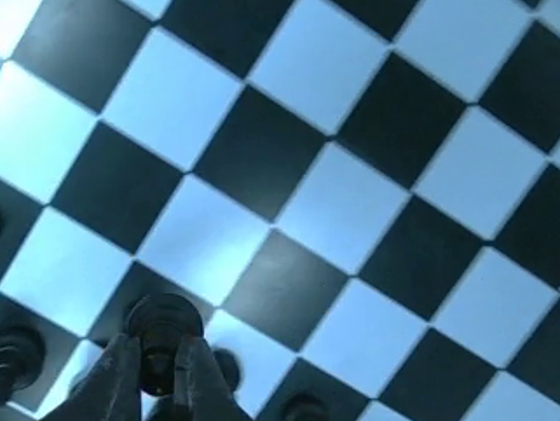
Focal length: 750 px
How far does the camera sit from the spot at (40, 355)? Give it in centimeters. About 23.2cm from the camera.
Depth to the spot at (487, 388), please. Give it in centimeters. 26.2cm or so.
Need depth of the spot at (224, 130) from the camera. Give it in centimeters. That's 23.0cm.
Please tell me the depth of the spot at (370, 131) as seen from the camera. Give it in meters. The spot at (370, 131) sits about 0.238m away.
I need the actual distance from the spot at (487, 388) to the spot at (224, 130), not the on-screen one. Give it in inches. The distance is about 5.0in.
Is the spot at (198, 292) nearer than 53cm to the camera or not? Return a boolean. true
